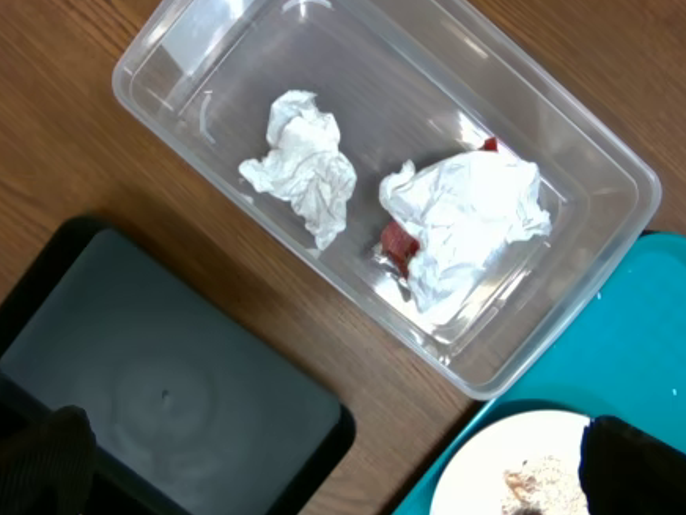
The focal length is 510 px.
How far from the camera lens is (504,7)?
0.42m

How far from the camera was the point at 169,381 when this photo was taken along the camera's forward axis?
0.41 m

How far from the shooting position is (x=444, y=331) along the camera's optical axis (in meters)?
0.42

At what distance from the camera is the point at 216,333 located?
1.357ft

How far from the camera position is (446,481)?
413 mm

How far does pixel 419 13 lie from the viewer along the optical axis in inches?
13.90

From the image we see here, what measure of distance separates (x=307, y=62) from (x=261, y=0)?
2.24 inches

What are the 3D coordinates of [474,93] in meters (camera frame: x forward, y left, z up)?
(0.406, -0.104, 0.130)

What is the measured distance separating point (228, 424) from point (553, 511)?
0.893ft

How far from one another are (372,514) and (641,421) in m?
0.24

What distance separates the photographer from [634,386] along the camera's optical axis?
43.0 cm

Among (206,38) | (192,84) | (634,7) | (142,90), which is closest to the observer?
(142,90)

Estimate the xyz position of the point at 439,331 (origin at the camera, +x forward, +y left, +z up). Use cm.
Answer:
(42.4, -8.0, -6.1)

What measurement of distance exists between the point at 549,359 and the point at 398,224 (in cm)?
17.6

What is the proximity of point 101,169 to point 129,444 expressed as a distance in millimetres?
224

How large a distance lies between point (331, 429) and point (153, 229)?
0.22m

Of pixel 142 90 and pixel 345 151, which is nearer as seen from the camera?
pixel 142 90

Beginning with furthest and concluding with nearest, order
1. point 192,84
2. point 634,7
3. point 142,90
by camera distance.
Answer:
point 634,7 > point 192,84 > point 142,90

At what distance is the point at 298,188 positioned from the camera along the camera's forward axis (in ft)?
1.28

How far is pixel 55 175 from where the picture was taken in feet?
1.33

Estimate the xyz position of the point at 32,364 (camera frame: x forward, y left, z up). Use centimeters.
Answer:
(40.7, 25.0, -8.6)

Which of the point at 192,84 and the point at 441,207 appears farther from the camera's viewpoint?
the point at 192,84

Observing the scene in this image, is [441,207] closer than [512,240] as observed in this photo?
Yes
